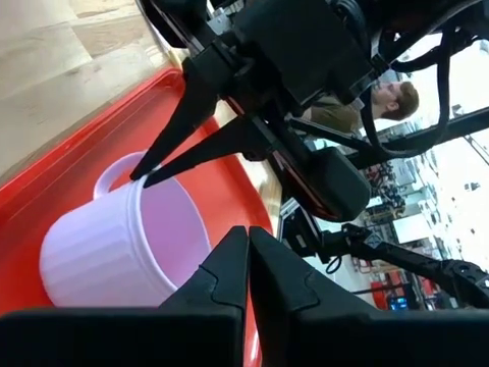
Measured from the fingertips, the pink cup is 9.9cm away.
